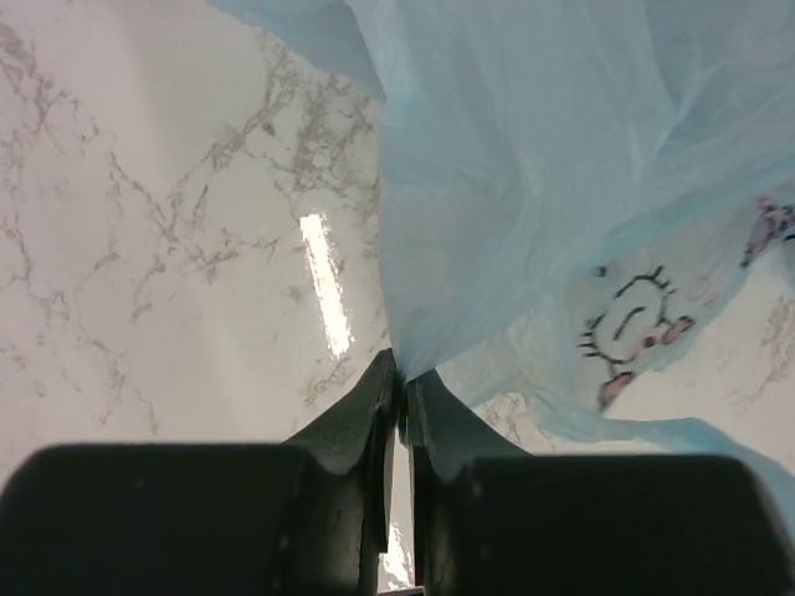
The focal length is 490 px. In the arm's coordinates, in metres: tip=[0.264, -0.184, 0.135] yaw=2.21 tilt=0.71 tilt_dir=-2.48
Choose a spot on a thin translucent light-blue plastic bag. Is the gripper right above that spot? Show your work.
Thin translucent light-blue plastic bag: at (586, 155)
Going straight down, the gripper lands at: (399, 360)
Offset right in the picture ~ 0.091 m
Offset up in the picture ~ 0.073 m
Picture right, in the arm's axes = (cos(yaw), sin(yaw)) = (cos(2.21), sin(2.21)) = (-0.597, 0.803)
Picture up, in the arm's axes = (-sin(yaw), cos(yaw)) = (-0.803, -0.597)
Move = offset right * picture right + offset up * picture up = 0.091 * (-0.597, 0.803) + 0.073 * (-0.803, -0.597) = (-0.113, 0.029) m
Target = tip + move = (0.264, -0.184) + (-0.113, 0.029) = (0.151, -0.155) m
Length of the move = sqrt((-0.113)**2 + 0.029**2) = 0.117 m
Lined up (within 0.02 m)? 0.117 >= 0.02, so no
